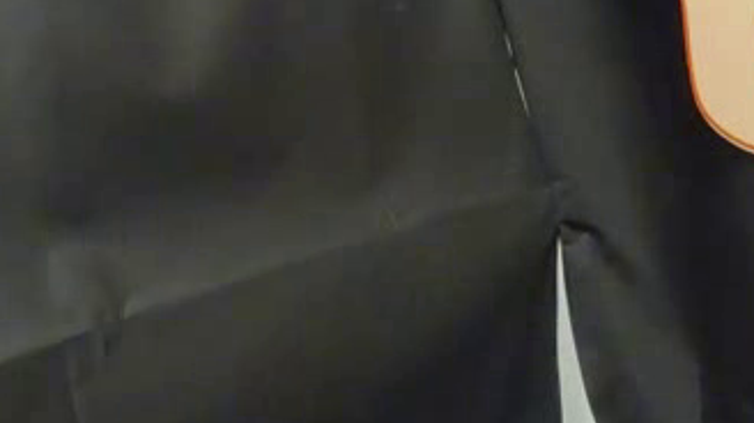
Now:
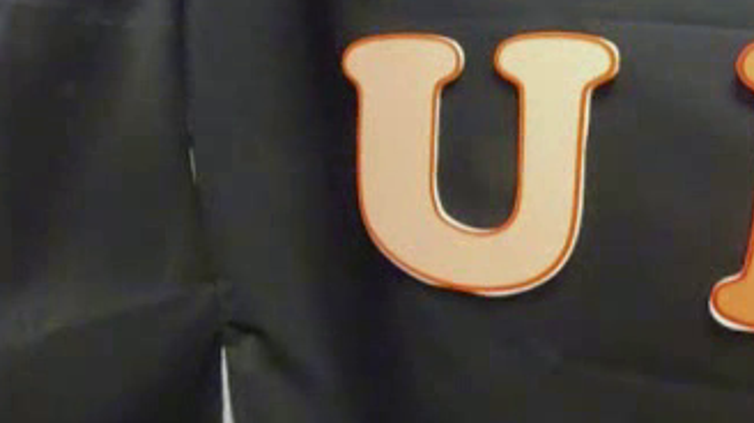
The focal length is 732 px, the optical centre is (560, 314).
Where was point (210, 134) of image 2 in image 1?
[531, 48]
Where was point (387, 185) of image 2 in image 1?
[720, 73]
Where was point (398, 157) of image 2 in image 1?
[729, 46]
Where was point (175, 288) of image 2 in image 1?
[516, 190]
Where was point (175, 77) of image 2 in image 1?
out of view
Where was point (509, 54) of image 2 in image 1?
out of view
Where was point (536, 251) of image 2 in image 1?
out of view
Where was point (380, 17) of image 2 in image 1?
out of view
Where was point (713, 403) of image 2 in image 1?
out of view
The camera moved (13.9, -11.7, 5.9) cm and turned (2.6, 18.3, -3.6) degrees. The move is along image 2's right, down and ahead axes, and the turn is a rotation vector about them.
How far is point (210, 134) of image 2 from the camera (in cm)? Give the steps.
In image 1: (531, 48)
Lens distortion: too large to triangulate
Estimated depth ~ 84.4 cm
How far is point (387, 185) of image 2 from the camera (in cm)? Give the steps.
In image 1: (720, 73)
Lens distortion: too large to triangulate
Estimated depth ~ 79.7 cm
